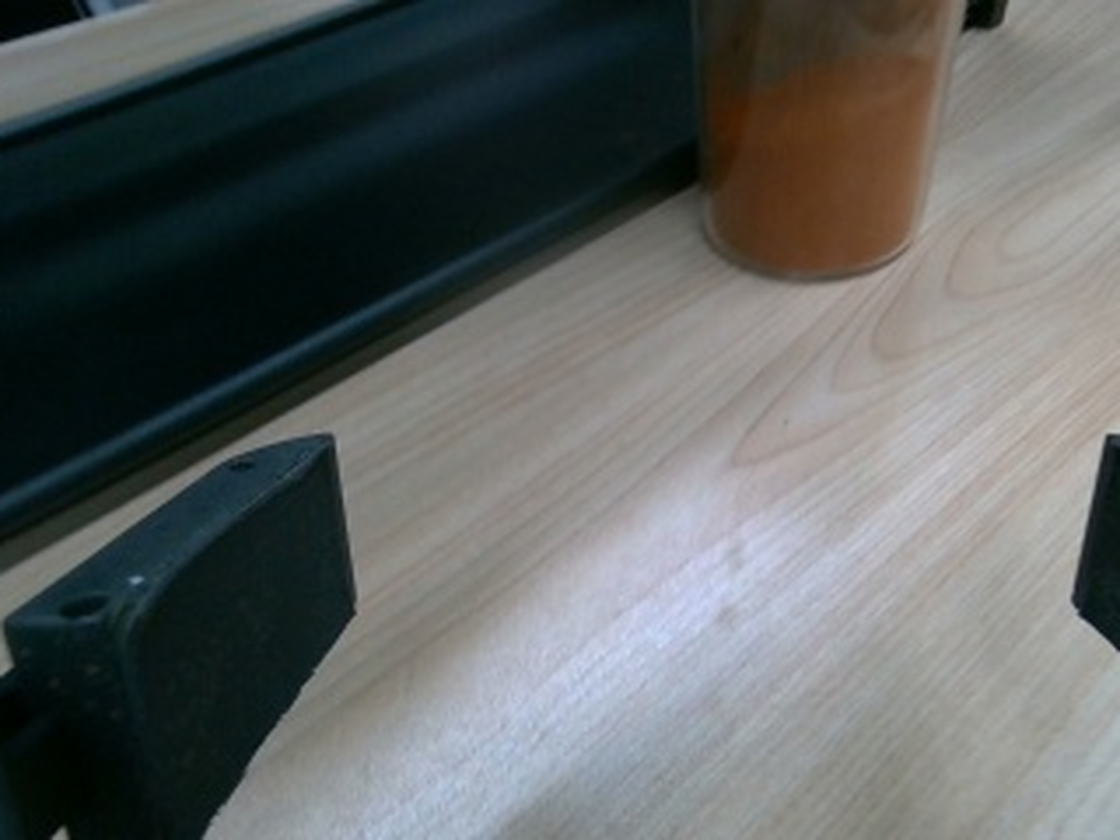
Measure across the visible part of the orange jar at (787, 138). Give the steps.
Physical span ≈ 7.5 cm
Endpoints: (701, 138), (932, 138)
Span in the image = 932 - 701 = 231 px
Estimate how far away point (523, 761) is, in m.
0.16
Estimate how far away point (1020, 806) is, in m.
0.15
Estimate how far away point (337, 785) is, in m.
0.16
